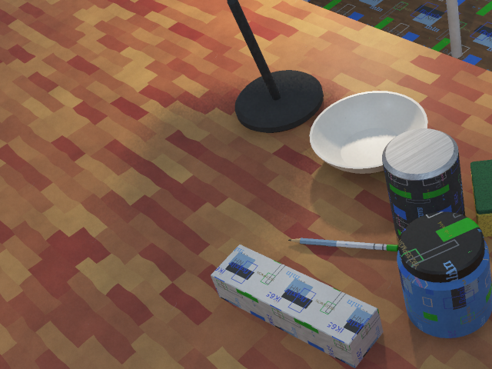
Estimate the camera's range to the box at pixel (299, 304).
826 mm.
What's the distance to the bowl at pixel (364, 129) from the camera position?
1042 mm.
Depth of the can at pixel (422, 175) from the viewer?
812 mm.
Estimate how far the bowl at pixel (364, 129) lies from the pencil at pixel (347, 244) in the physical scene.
189 mm.
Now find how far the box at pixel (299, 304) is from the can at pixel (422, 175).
171 mm.
